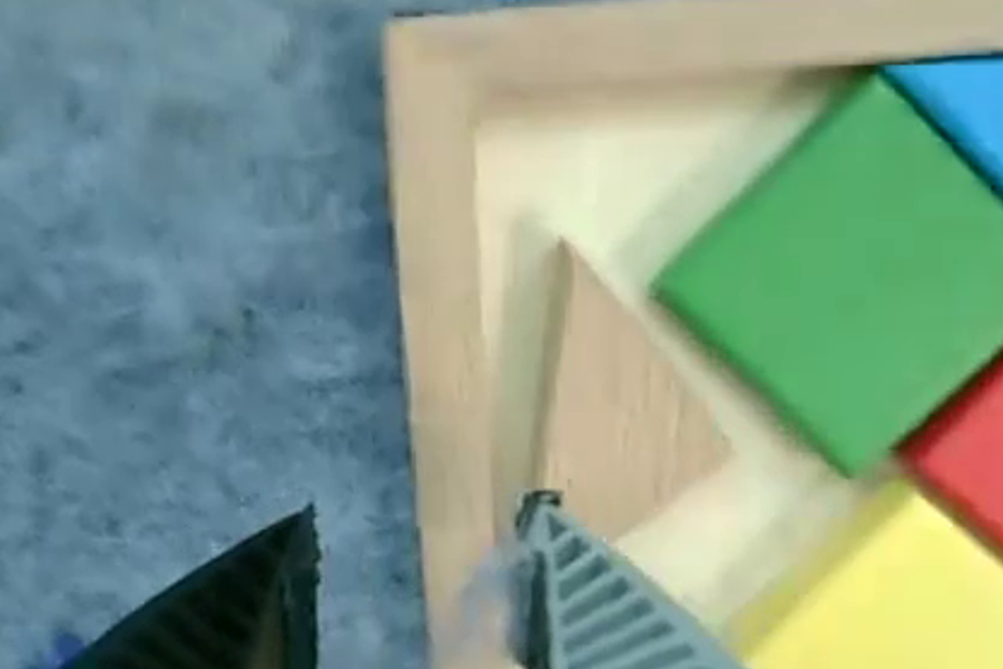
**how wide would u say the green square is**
1.4 in

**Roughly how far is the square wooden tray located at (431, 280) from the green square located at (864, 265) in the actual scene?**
2.0 in

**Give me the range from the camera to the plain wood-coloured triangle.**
5.6 in

